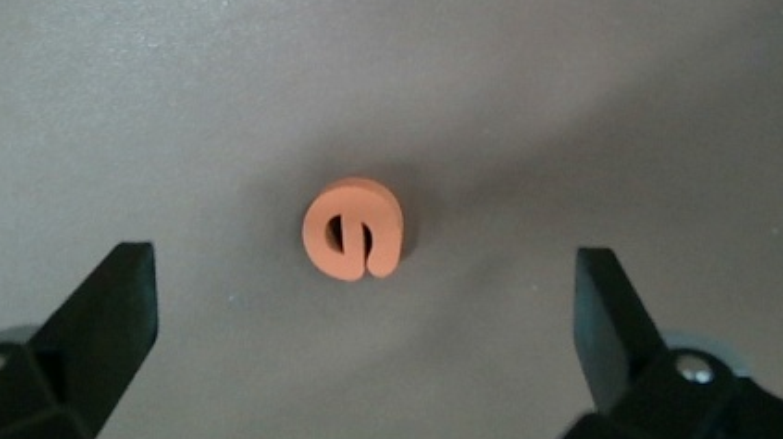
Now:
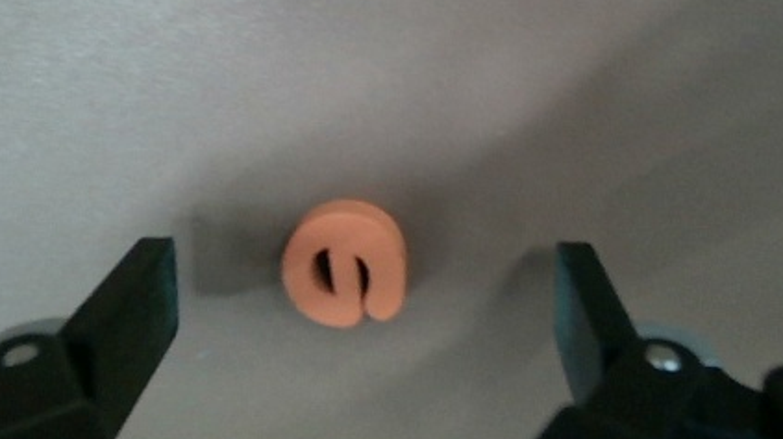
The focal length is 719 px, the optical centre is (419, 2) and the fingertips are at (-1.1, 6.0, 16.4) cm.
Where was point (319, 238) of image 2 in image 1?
[333, 206]
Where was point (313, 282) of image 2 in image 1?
[327, 242]
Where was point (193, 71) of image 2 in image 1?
[240, 65]
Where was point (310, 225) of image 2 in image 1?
[327, 195]
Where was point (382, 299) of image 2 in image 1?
[381, 259]
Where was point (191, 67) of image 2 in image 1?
[239, 62]
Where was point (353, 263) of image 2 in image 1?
[359, 229]
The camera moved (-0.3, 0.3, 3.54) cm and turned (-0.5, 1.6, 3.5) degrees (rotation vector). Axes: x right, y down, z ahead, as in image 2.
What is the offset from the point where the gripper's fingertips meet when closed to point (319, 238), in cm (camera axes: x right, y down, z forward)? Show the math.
Match in image 1: (333, 206)
Lens distortion: small
Without the rotation = (333, 206) rotated by (0.5, -1.6, -3.5) degrees = (325, 205)
Disparity in y = 205 − 238 = -33 px
Pixels from centre = 205 − 2 = 203 px
Depth = (focal length × move down − pixels from centre × move ahead) ÷ disparity = (719 × 0.3 − 203 × 3.54) ÷ (-33) = (215.7 − 718.62) ÷ (-33) = -502.92 ÷ (-33) = 15.2 cm
Right of the camera = (x − centre x) × depth ÷ focal length = (319 − 419) × 15.2 ÷ 719 = -2.1 cm
Down from the camera = (y − centre y) × depth ÷ focal length = (238 − 2) × 15.2 ÷ 719 = 5.0 cm
Offset = (right, down, depth) − fingertips = (-2.1, 5.0, 15.2) − (-1.1, 6.0, 16.4) = (-1.0, -1.0, -1.2) cm
Would the fingertips close on that exact spot? maybe
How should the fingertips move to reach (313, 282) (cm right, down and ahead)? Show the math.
Match in image 1: (327, 242)
Lens distortion: small
Without the rotation = (327, 242) rotated by (0.5, -1.6, -3.5) degrees = (321, 242)
Disparity in y = 242 − 282 = -40 px
Pixels from centre = 242 − 2 = 240 px
Depth = (focal length × move down − pixels from centre × move ahead) ÷ disparity = (719 × 0.3 − 240 × 3.54) ÷ (-40) = (215.7 − 849.6) ÷ (-40) = -633.9 ÷ (-40) = 15.8 cm
Right of the camera = (x − centre x) × depth ÷ focal length = (313 − 419) × 15.8 ÷ 719 = -2.3 cm
Down from the camera = (y − centre y) × depth ÷ focal length = (282 − 2) × 15.8 ÷ 719 = 6.2 cm
Offset = (right, down, depth) − fingertips = (-2.3, 6.2, 15.8) − (-1.1, 6.0, 16.4) = (-1.2, 0.2, -0.6) cm
Would the fingertips close on that exact spot? yes
